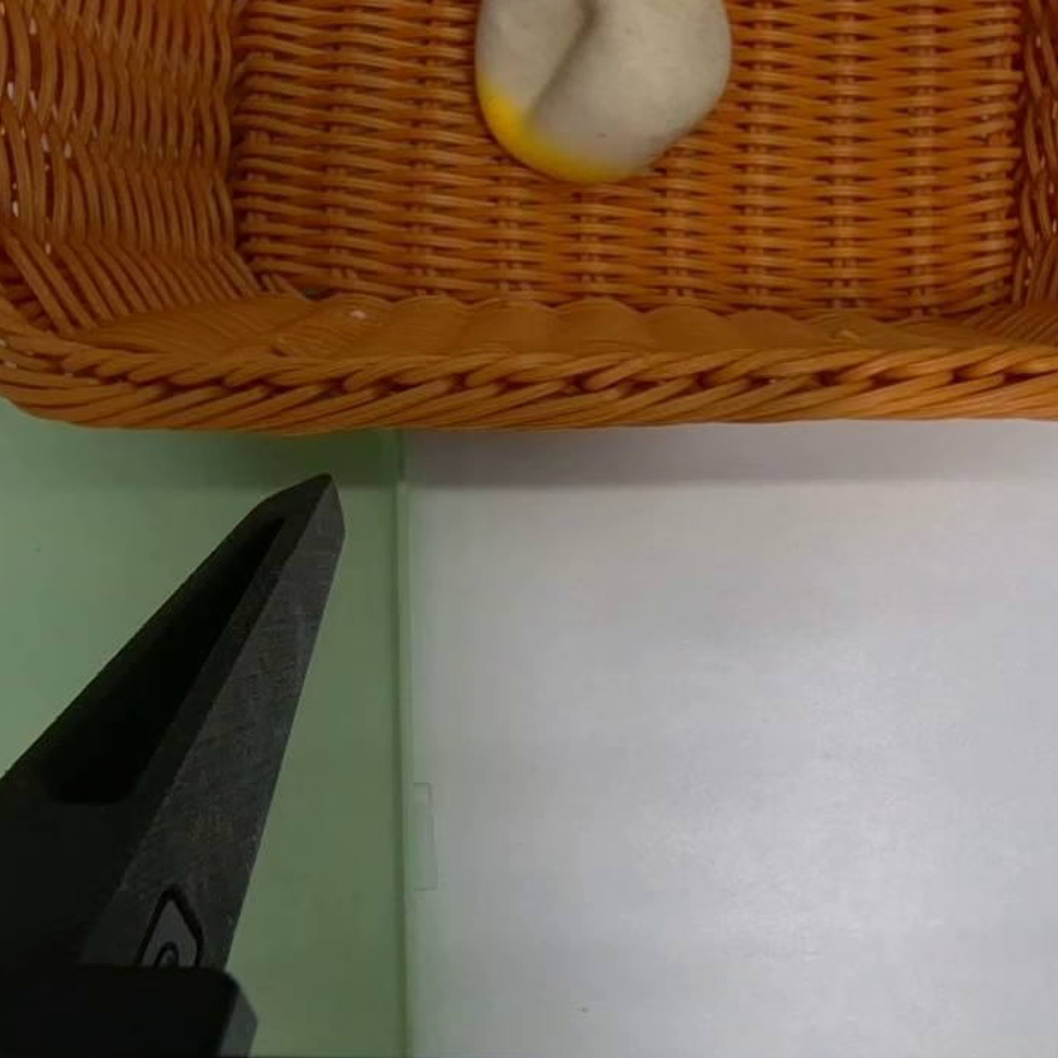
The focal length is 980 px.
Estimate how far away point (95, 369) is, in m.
0.190
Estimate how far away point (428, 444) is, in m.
0.286
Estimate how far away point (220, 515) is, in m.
0.279
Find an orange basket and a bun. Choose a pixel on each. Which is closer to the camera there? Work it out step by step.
Orange basket: at (619, 369), depth ≈ 19.5 cm
Bun: at (604, 76), depth ≈ 23.8 cm
Comparison: 19.5 < 23.8
Answer: orange basket
